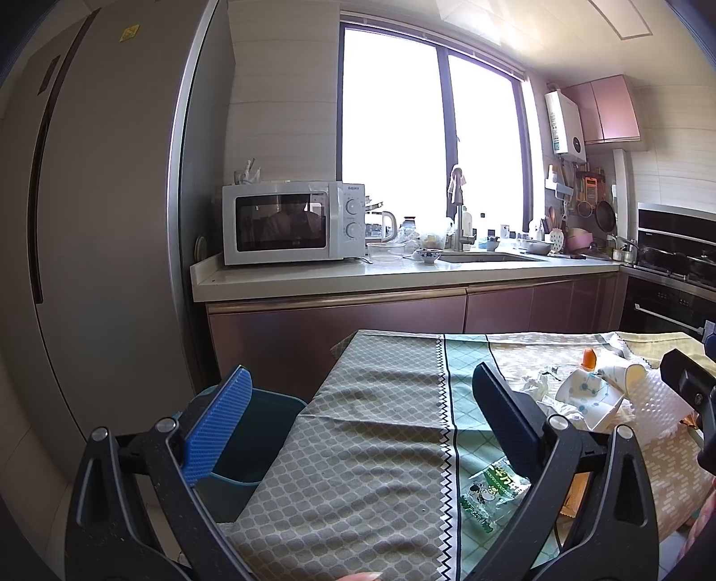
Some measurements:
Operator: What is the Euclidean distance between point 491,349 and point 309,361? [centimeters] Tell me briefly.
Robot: From point 491,349 to point 309,361 it is 44.4 centimeters.
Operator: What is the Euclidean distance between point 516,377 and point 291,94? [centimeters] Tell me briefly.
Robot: From point 516,377 to point 291,94 it is 133.3 centimeters.
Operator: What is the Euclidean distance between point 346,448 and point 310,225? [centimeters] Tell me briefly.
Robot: From point 346,448 to point 310,225 it is 68.1 centimeters.
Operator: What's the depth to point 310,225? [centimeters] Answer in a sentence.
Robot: In this image, the depth of point 310,225 is roughly 80.8 centimeters.
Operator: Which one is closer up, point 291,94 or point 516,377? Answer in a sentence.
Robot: From the camera's viewpoint, the closer of point 291,94 and point 516,377 is point 516,377.
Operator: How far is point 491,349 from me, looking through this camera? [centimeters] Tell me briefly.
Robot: The photo places point 491,349 at a depth of 44.8 centimeters.
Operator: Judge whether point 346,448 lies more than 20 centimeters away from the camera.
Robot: Yes
